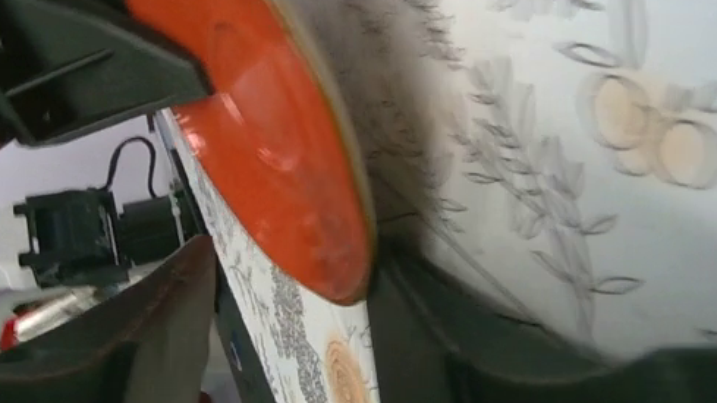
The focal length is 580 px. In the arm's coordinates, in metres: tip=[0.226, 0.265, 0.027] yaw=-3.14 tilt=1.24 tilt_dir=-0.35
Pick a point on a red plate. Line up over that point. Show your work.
Red plate: pixel (273, 139)
Going straight down, the gripper lands at: (322, 238)
Gap right in the image ≈ -0.025 m
Gap up in the image ≈ 0.017 m
Image right, in the arm's axes = (cos(yaw), sin(yaw)) = (cos(-3.14), sin(-3.14)) = (-1.000, -0.002)
Image up, in the arm's axes = (-sin(yaw), cos(yaw)) = (0.002, -1.000)
Move = gap right * image right + gap up * image up = -0.025 * (-1.000, -0.002) + 0.017 * (0.002, -1.000) = (0.025, -0.017) m
Goal = tip + move = (0.226, 0.265) + (0.025, -0.017) = (0.251, 0.248) m
Distance to move = sqrt(0.025^2 + (-0.017)^2) = 0.030 m
Lined up before moving (within 0.02 m)? 0.030 >= 0.02, so no
